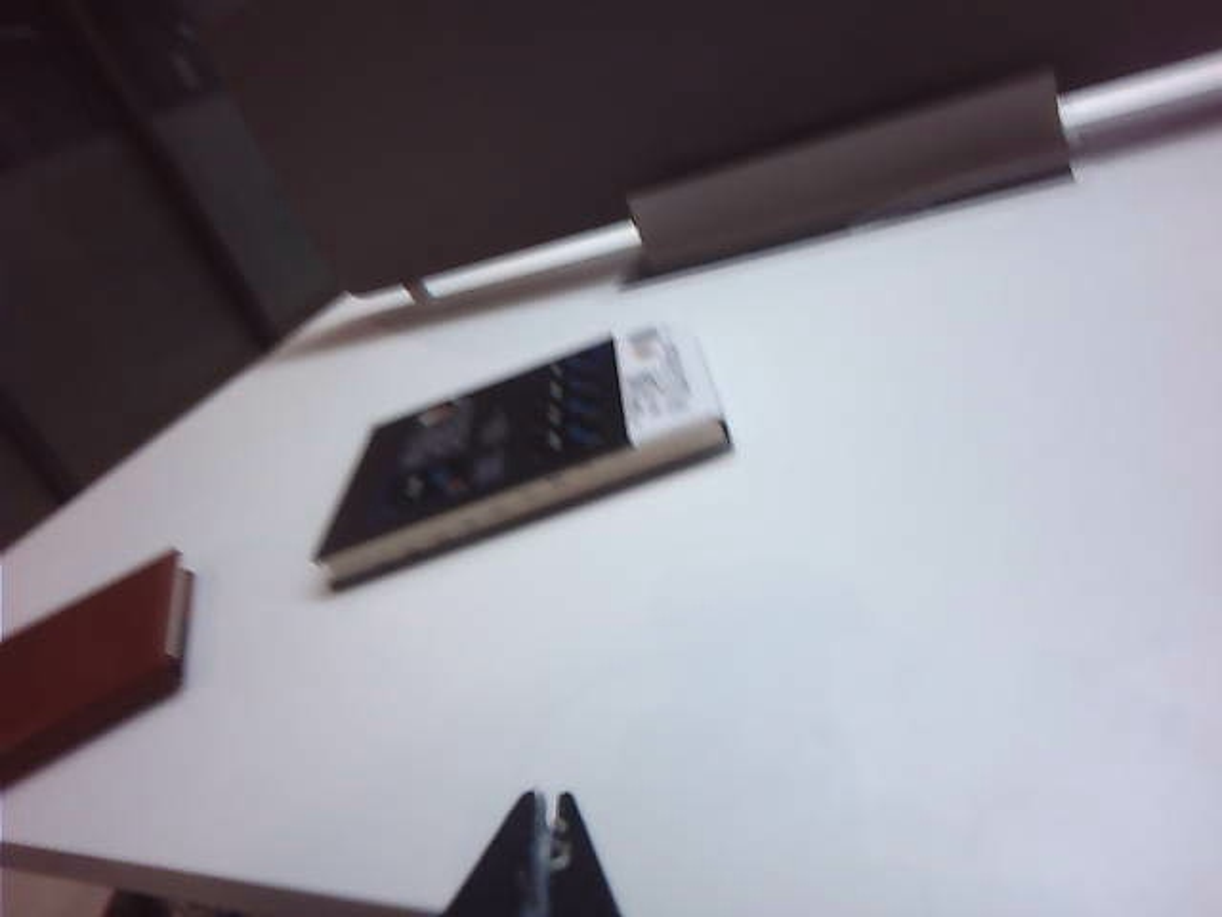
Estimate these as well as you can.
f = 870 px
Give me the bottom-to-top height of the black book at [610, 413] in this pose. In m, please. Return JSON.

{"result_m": 0.026}

